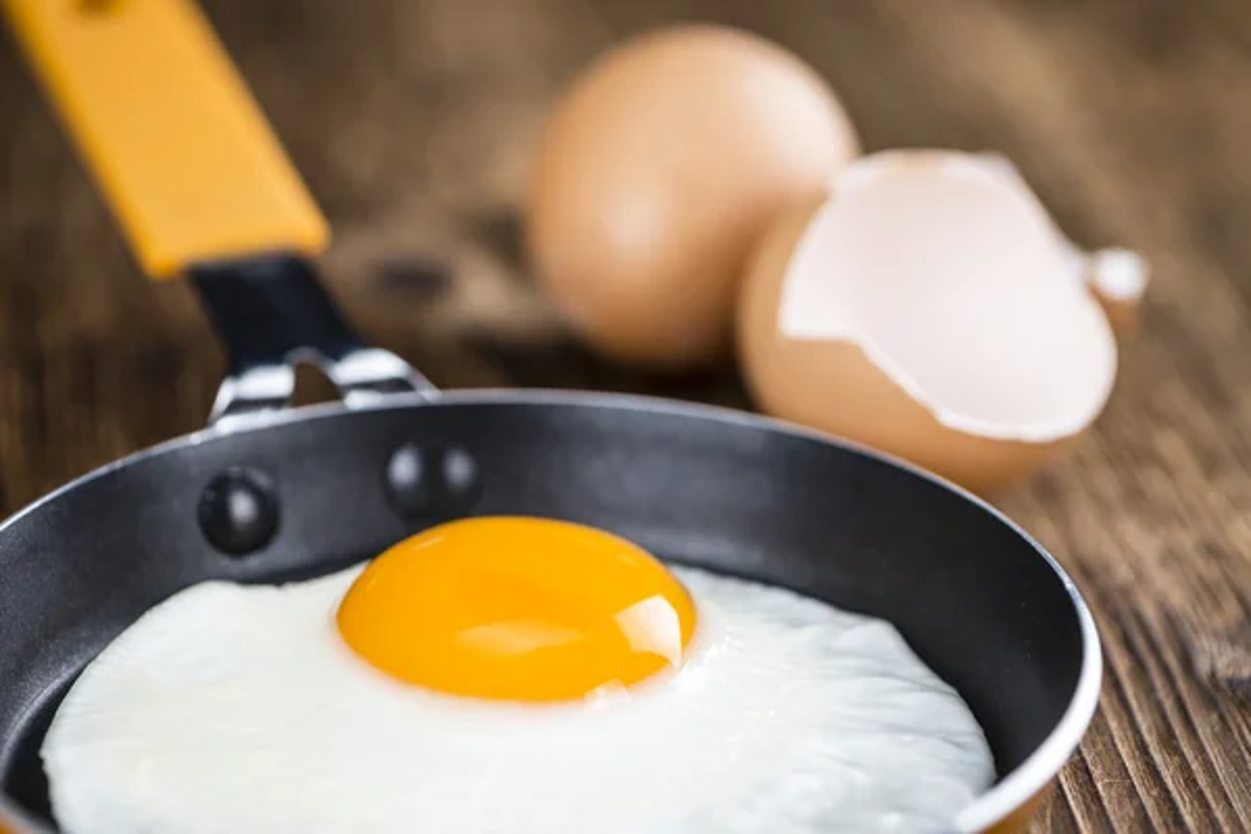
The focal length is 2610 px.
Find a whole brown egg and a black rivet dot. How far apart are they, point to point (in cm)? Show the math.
Whole brown egg: pixel (674, 184), depth ~ 35.1 cm
Black rivet dot: pixel (430, 480), depth ~ 31.5 cm
Offset in the image plane ~ 4.9 cm
Depth offset = 35.1 - 31.5 = 3.6 cm
Total distance = sqrt(offset in the image plane**2 + depth offset**2) = sqrt(4.9**2 + 3.6**2) = 6.1 cm
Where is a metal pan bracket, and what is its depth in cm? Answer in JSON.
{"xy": [288, 336], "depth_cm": 32.1}
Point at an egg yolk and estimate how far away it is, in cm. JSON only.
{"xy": [516, 609], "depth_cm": 27.3}
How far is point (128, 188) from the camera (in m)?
0.343
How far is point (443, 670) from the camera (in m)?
0.270
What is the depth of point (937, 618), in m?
0.291
